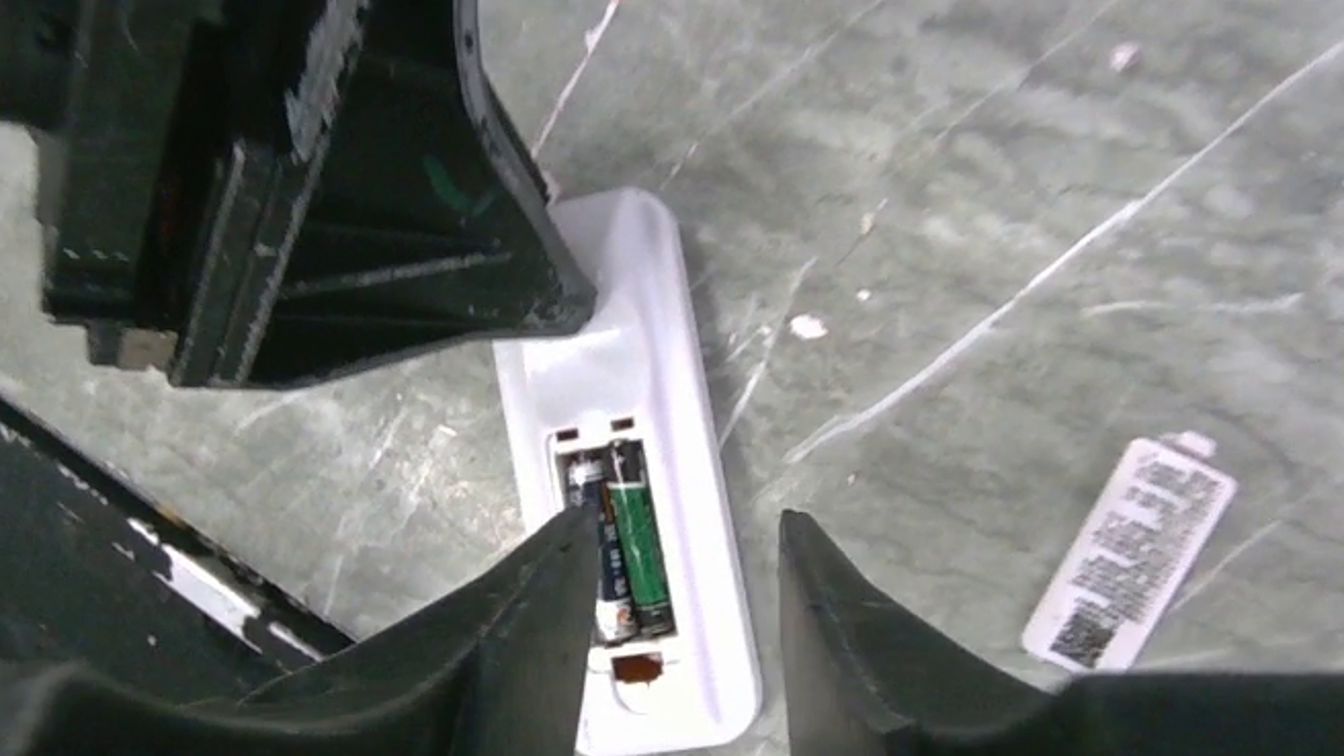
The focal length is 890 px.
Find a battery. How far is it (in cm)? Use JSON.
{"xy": [634, 502], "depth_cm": 20.4}
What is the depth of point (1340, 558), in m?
0.195
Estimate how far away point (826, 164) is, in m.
0.215
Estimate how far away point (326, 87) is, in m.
0.111
